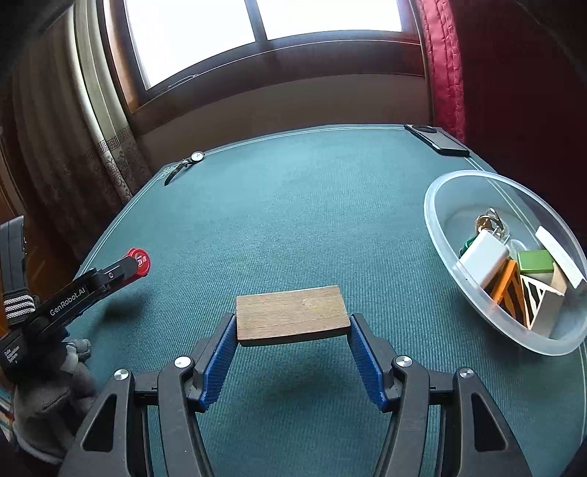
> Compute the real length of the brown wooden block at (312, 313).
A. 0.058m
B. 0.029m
A
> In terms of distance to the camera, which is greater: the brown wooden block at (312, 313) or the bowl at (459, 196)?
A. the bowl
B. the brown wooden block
A
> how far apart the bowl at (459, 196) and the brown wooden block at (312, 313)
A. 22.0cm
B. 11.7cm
A
